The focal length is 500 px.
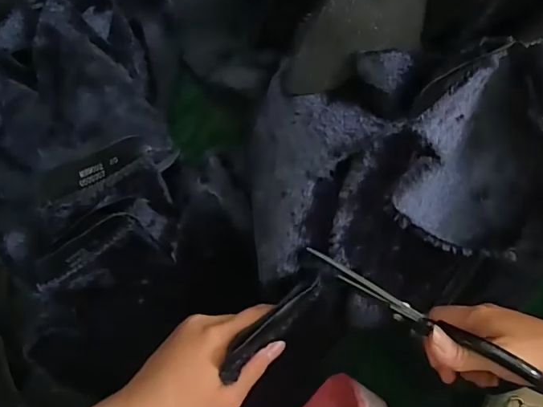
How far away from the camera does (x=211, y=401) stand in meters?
0.286

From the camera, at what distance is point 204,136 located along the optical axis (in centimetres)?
46.5

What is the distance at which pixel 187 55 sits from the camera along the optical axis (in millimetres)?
416

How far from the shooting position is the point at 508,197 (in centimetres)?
36.3

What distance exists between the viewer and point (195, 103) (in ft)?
1.525

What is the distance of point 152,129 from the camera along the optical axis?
38.7 centimetres

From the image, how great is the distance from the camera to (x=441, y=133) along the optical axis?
32.9cm

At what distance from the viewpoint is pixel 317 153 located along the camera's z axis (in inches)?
12.81

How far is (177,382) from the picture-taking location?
0.285 metres
